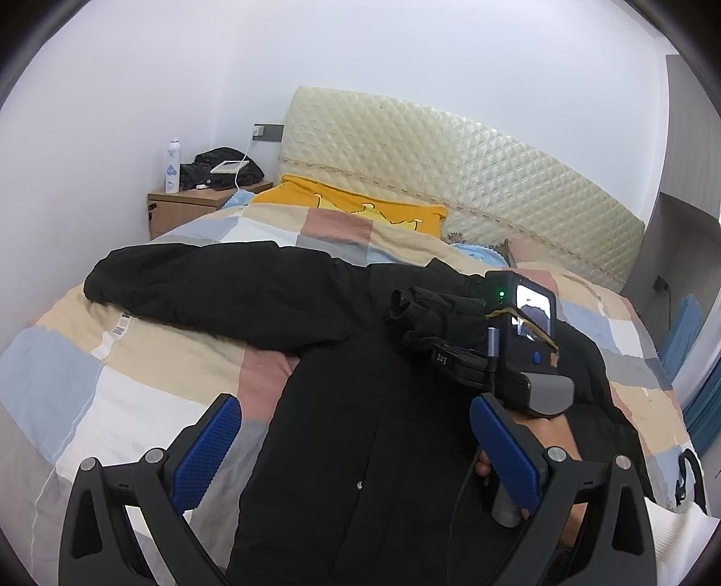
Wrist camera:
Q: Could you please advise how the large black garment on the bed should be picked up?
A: Pinch a fold of the fabric gently and lift it slowly so that it doesn't snag or drag the bedding.
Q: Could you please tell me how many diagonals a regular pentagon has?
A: A regular pentagon has five diagonals.
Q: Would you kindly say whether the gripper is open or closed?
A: It is open.
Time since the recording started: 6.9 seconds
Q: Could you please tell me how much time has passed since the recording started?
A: 6.9 seconds have passed since the recording started.
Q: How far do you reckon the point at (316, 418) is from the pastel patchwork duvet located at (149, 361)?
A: 22.4 centimeters
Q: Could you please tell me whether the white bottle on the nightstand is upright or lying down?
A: The white bottle is standing upright.
